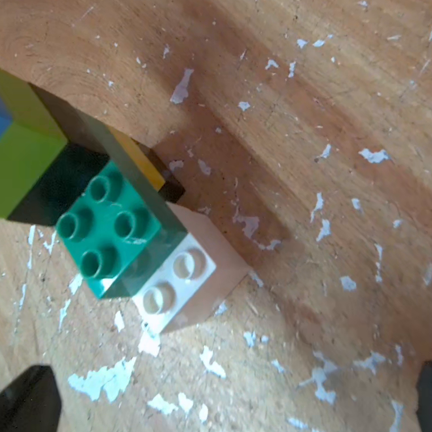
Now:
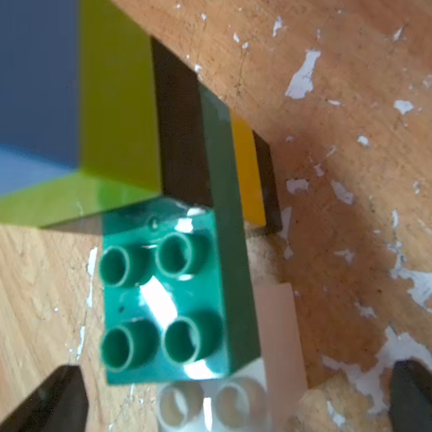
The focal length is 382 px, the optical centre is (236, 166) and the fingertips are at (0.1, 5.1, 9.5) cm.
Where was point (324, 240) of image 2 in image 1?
[192, 201]
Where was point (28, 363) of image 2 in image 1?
out of view
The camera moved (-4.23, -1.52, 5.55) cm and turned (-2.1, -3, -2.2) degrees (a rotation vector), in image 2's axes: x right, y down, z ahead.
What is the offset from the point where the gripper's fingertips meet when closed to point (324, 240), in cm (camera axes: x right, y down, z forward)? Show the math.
Match in image 1: (192, 201)
Lens distortion: small
Corrected for the turn = (192, 201) rotated by (2.1, 3, 2.2) degrees = (211, 185)
Disparity in x = 211 − 324 = -113 px
Pixels from centre = 211 − 236 = -25 px
Depth = (focal length × move right − pixels from centre × move ahead) ÷ disparity = (382 × (-4.23) − (-25) × 5.55) ÷ (-113) = (-1615.86 − (-138.75)) ÷ (-113) = -1477.11 ÷ (-113) = 13.1 cm
Right of the camera = (x − centre x) × depth ÷ focal length = (324 − 236) × 13.1 ÷ 382 = 3.0 cm
Down from the camera = (y − centre y) × depth ÷ focal length = (240 − 166) × 13.1 ÷ 382 = 2.5 cm
Offset = (right, down, depth) − fingertips = (3.0, 2.5, 13.1) − (0.1, 5.1, 9.5) = (2.9, -2.6, 3.6) cm
Between the fingers? no
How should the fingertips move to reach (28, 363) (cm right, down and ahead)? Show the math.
Match in image 1: out of view, so can't triangulate
Estimated depth ≈ 17.0 cm
Right of the camera ≈ -9.3 cm
Down from the camera ≈ 8.2 cm
Offset = (right, down, depth) − fingertips = (-9.3, 8.2, 17.0) − (0.1, 5.1, 9.5) = (-9.4, 3.1, 7.5) cm
Between the fingers? no
